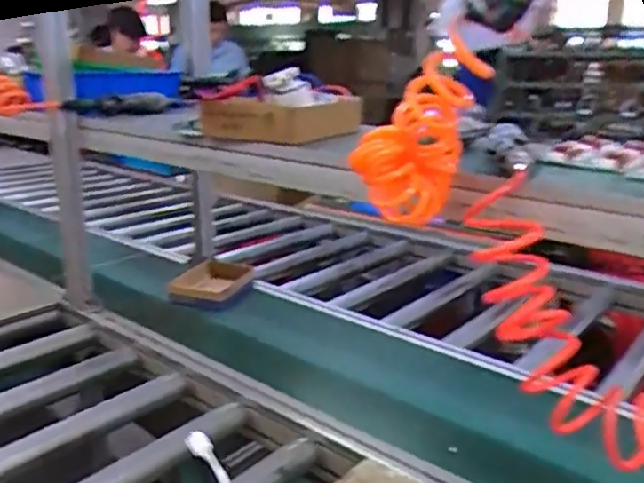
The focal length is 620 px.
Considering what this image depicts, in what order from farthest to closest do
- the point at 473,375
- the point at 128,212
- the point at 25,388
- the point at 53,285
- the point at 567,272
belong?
1. the point at 128,212
2. the point at 567,272
3. the point at 53,285
4. the point at 473,375
5. the point at 25,388

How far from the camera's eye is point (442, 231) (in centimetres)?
187.5

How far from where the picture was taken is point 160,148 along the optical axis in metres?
1.10

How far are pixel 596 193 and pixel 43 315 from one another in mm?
1121

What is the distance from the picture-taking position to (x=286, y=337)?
124.0 centimetres

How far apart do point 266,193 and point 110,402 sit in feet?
5.01

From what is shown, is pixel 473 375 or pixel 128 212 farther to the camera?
pixel 128 212

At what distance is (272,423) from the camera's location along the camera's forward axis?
1022 millimetres

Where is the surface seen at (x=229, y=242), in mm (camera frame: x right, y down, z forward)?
(-293, 4, 1953)

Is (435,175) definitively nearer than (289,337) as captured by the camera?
Yes

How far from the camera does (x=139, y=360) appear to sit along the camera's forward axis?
115.5 centimetres

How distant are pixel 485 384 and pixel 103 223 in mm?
1549

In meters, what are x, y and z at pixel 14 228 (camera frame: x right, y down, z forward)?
(-0.979, -0.041, 1.962)

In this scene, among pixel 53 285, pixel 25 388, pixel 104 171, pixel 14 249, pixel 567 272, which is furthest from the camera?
pixel 104 171

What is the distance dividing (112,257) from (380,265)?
0.75 meters

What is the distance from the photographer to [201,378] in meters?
1.05

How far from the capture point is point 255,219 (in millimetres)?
2204

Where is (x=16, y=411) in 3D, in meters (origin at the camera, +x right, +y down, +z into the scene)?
(-0.511, 0.285, 1.031)

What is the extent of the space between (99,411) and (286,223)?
1.24 meters

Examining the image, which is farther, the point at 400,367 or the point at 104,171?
the point at 104,171

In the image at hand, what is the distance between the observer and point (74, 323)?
1.30 m

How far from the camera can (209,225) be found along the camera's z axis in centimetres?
190.6

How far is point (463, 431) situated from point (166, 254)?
3.453 feet
